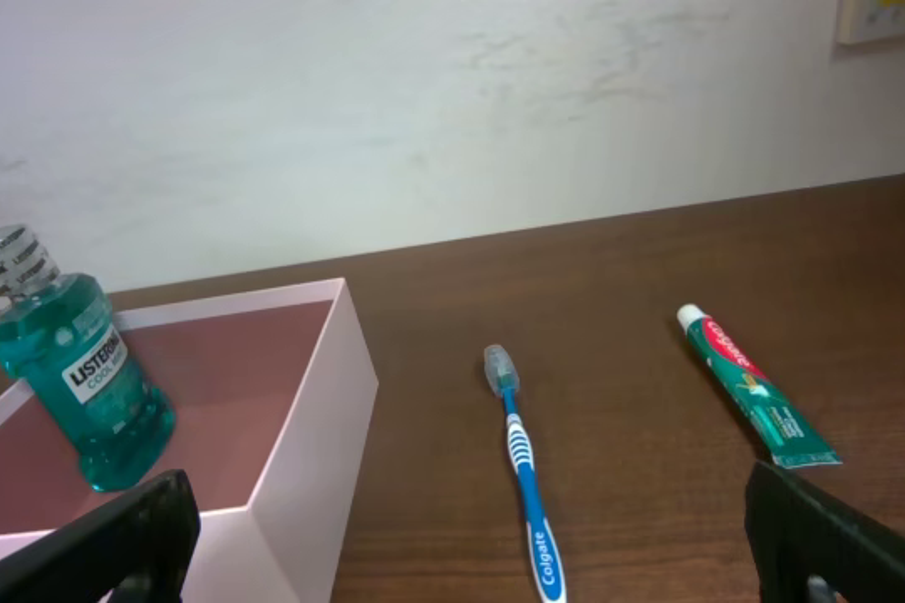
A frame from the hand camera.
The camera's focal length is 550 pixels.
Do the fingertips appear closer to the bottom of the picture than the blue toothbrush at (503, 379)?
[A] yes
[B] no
A
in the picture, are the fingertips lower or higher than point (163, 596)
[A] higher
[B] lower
A
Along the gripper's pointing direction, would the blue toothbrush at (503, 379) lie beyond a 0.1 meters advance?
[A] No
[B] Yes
B
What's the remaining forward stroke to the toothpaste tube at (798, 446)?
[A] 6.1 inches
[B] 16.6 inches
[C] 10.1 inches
A
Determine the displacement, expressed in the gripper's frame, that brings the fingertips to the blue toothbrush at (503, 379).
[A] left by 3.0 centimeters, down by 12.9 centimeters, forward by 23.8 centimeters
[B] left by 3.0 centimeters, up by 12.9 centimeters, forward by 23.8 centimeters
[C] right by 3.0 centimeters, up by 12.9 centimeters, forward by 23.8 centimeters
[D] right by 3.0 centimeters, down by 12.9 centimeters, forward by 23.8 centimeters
D
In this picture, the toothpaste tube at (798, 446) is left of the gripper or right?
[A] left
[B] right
B
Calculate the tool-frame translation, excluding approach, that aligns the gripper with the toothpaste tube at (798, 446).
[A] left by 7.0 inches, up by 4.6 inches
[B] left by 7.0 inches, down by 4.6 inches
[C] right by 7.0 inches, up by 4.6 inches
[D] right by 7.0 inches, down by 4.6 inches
D
